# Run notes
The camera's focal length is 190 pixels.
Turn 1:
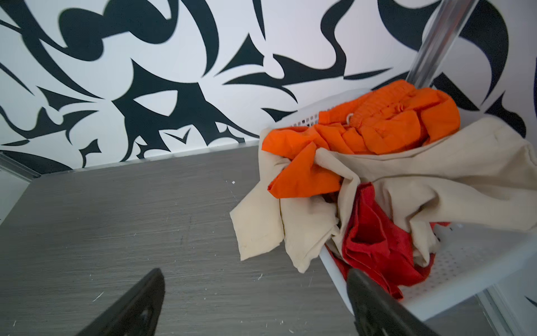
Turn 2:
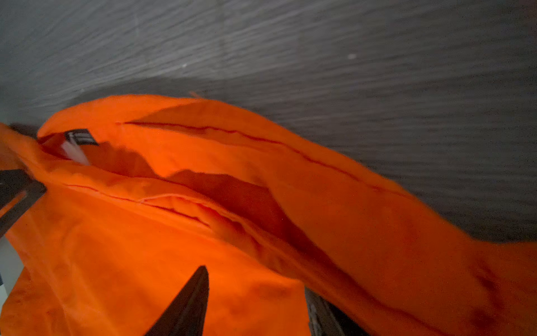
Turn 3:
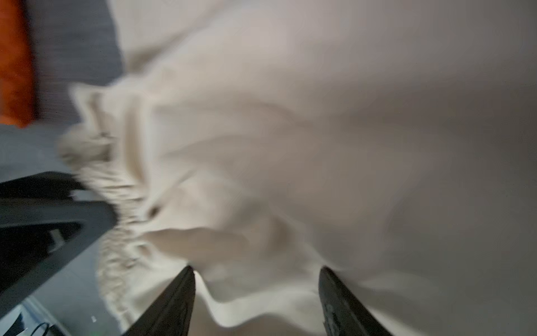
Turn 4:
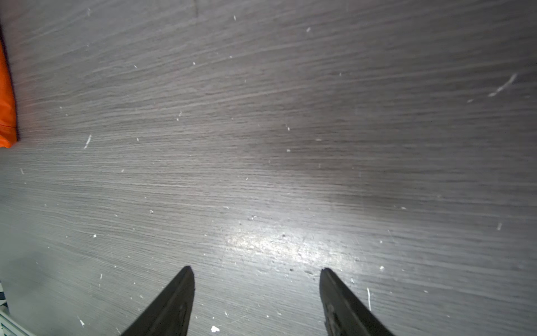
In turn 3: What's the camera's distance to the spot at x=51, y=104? 8.3 inches.
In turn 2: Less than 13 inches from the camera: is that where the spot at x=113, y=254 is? Yes.
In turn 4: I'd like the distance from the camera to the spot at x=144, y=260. 8.5 inches.
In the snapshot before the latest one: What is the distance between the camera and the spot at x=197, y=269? 5.5 inches.
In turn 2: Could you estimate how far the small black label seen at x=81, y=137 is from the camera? 6.0 inches.
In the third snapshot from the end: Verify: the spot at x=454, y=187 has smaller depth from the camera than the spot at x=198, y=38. Yes.
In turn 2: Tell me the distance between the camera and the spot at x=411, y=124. 2.7 inches.
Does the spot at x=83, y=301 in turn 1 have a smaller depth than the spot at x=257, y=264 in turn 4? No.
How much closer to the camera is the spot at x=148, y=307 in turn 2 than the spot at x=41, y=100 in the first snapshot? 12.1 inches.
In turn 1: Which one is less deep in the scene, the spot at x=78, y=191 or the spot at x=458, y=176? The spot at x=458, y=176.
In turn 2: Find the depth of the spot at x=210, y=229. 4.3 inches.
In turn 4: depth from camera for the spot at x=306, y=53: 4.7 inches.
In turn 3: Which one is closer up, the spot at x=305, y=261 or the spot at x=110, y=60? The spot at x=305, y=261.
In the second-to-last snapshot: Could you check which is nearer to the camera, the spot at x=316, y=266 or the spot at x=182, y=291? The spot at x=182, y=291.
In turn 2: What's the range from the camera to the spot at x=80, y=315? 7.5 inches.
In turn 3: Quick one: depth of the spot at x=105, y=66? 6.0 inches.
